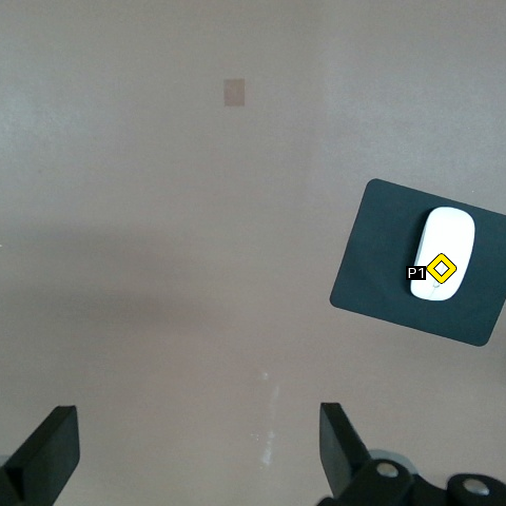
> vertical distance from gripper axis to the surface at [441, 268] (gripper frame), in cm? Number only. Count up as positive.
2.3
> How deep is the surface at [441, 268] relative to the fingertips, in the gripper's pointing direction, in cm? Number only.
31.1
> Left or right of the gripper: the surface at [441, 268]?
right
